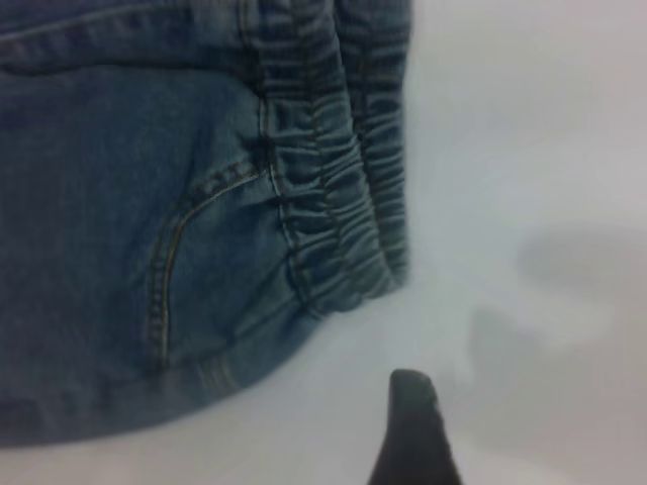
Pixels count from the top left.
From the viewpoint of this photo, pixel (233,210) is 28 cm away.
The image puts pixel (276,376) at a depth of 28 cm.
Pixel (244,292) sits 27 cm from the camera.
